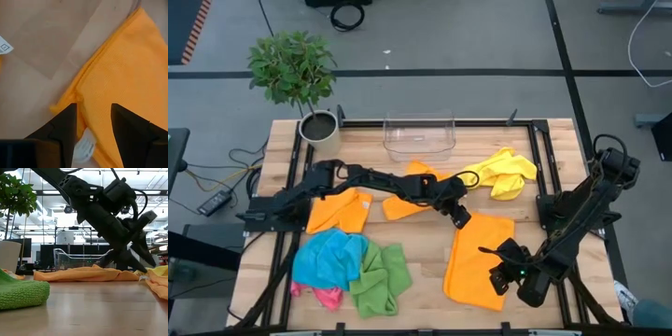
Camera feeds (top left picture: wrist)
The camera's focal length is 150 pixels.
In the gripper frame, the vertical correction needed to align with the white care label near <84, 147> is 35 millimetres down.
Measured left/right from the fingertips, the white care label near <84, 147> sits 9 millimetres left.
